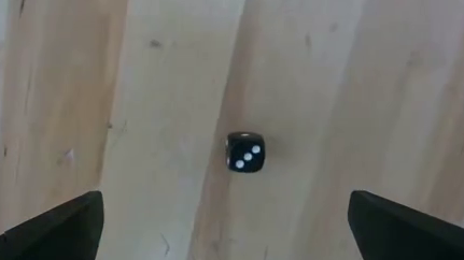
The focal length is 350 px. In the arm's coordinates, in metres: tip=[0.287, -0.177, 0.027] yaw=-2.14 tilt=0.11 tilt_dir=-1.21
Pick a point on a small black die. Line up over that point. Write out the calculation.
Small black die: at (244, 153)
Where the gripper would land: (214, 163)
Gap right in the image ≈ 0.010 m
Gap up in the image ≈ 0.008 m
Image right, in the arm's axes = (cos(yaw), sin(yaw)) = (cos(-2.14), sin(-2.14)) = (-0.539, -0.842)
Image up, in the arm's axes = (-sin(yaw), cos(yaw)) = (0.842, -0.539)
Move = gap right × image right + gap up × image up = 0.010 × (-0.539, -0.842) + 0.008 × (0.842, -0.539) = (0.001, -0.013) m
New position = tip + move = (0.287, -0.177) + (0.001, -0.013) = (0.288, -0.190) m
Distance to move = √(0.001² + (-0.013)²) = 0.013 m
Lined up before moving (within 0.02 m)? 0.013 < 0.02, so yes
